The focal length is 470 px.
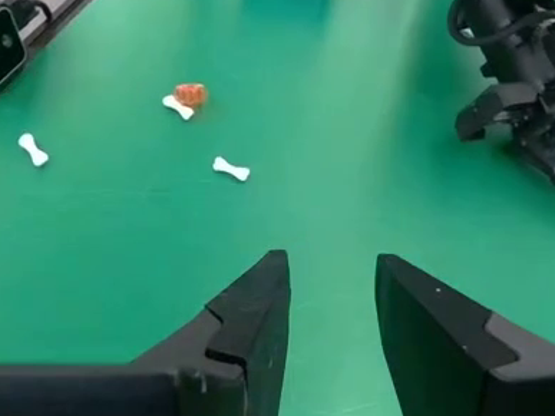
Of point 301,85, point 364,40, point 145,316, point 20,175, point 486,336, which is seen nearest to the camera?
point 486,336

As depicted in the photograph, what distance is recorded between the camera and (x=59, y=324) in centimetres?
23.7

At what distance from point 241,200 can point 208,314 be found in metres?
0.237

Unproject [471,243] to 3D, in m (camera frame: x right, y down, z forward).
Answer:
(0.136, 0.024, 0.321)

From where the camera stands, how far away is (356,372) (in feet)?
0.820

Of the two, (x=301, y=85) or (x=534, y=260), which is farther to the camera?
(x=301, y=85)

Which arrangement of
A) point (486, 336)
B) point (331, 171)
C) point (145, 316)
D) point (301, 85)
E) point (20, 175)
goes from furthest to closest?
point (301, 85) → point (331, 171) → point (20, 175) → point (145, 316) → point (486, 336)

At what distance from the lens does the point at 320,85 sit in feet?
1.305

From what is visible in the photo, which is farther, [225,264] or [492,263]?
[492,263]

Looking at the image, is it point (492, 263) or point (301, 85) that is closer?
point (492, 263)

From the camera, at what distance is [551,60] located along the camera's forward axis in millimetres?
345

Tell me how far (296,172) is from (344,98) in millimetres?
101

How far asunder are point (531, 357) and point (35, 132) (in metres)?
0.328

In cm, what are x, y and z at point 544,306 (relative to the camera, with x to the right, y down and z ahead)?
(17.4, 6.4, 29.9)

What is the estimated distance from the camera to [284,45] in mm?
425

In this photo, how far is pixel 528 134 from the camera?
0.359 metres

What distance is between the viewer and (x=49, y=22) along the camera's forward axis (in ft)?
1.244

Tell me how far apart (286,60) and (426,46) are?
0.157m

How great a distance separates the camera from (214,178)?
0.317 metres

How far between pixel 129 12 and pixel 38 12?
0.273ft

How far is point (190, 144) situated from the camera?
332 mm

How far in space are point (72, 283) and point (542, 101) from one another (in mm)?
354

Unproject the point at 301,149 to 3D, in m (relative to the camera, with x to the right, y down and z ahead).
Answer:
(0.019, -0.044, 0.348)
